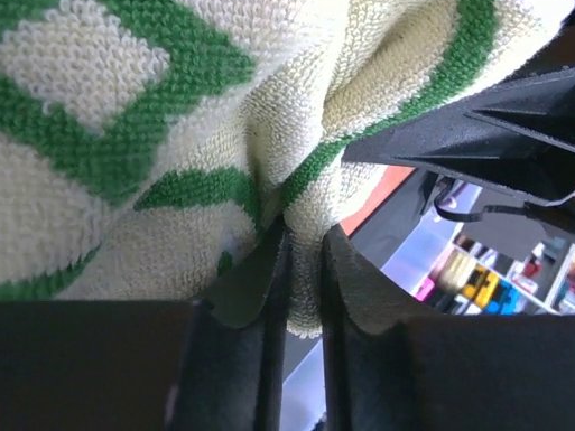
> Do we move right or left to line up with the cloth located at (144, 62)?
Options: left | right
left
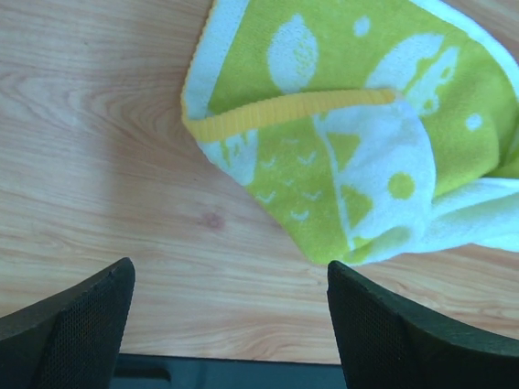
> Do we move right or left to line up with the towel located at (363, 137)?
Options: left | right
right
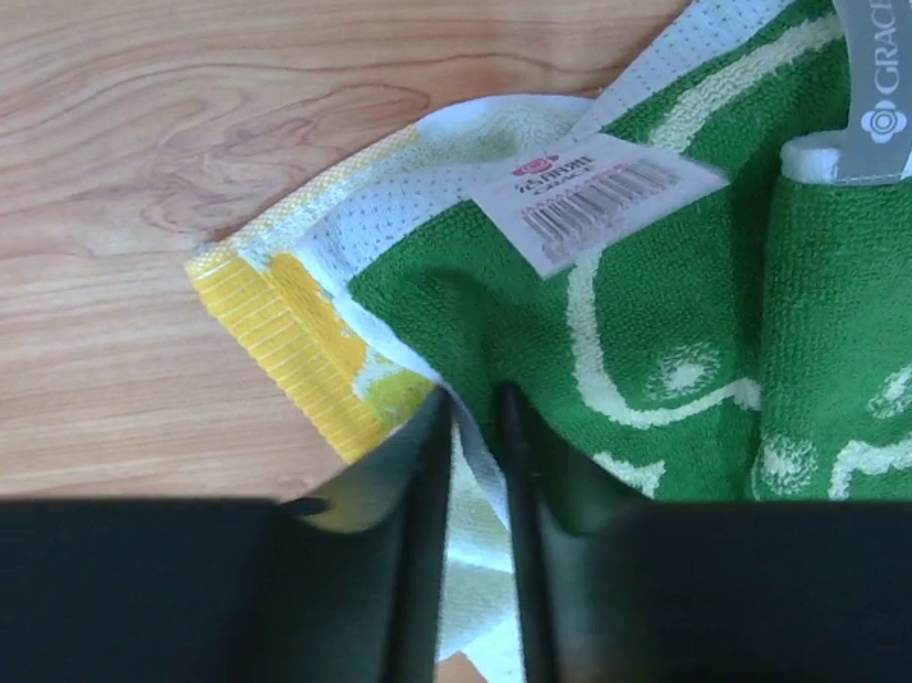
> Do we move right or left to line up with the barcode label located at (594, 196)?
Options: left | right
right
